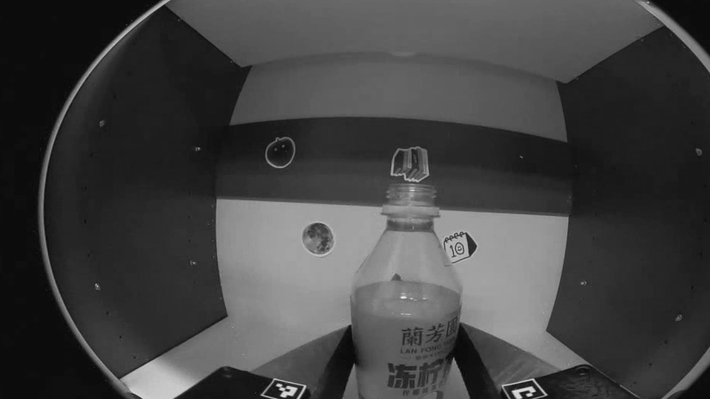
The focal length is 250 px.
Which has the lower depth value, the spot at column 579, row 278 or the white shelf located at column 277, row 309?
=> the spot at column 579, row 278
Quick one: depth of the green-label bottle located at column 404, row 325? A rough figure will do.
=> about 9 centimetres
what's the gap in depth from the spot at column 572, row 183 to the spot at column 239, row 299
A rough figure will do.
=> about 7 centimetres
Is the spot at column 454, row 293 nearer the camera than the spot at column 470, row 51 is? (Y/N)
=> Y
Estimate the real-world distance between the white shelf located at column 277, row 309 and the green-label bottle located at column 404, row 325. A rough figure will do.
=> about 27 centimetres
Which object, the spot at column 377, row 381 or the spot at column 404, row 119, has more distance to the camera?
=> the spot at column 404, row 119
